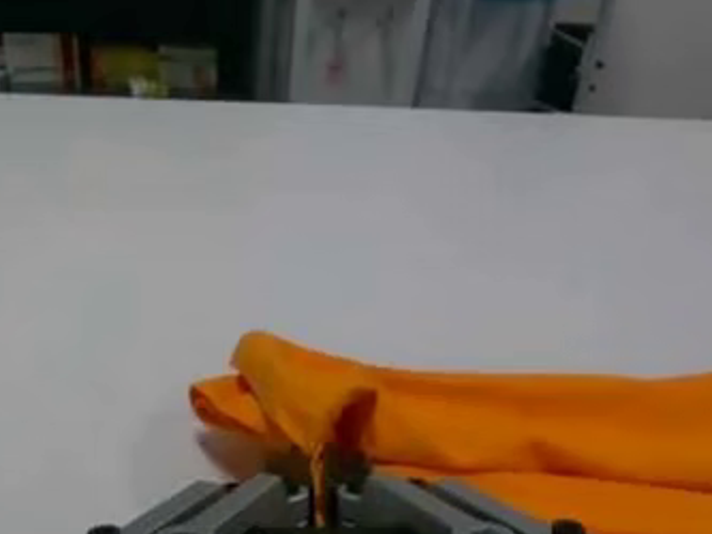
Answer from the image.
Quick one: depth of the spot at pixel (x=638, y=417) (mm)? -> About 296 mm
What's the front-to-back distance from the spot at pixel (x=229, y=406) to the spot at pixel (x=82, y=45), relative to the camera (mm)? -> About 1444 mm
Which has the lower depth value, the spot at pixel (x=531, y=33) or the spot at pixel (x=593, y=231)? -> The spot at pixel (x=593, y=231)
Is the spot at pixel (x=394, y=396) less than 100 mm from the camera? Write 1 for yes and 0 for no. -> 0
I'm wondering how far the spot at pixel (x=229, y=406) is from the spot at pixel (x=82, y=45). I need it in mm. -> About 1686 mm
how far is it the spot at pixel (x=531, y=33) to the spot at pixel (x=394, y=396)
I need it in mm. -> About 1916 mm
